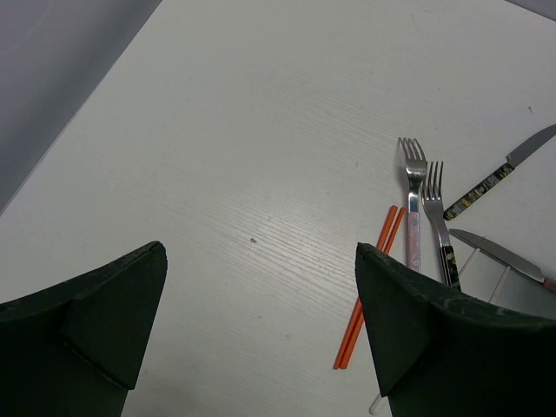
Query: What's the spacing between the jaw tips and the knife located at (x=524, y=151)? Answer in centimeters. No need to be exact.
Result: approximately 44 cm
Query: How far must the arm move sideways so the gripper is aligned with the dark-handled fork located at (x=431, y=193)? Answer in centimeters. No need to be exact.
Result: 19 cm to the right
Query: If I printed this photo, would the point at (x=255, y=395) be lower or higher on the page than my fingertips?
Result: lower
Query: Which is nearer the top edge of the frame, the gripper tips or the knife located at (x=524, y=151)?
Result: the knife located at (x=524, y=151)
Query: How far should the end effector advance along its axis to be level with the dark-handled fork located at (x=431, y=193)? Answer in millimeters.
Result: approximately 187 mm
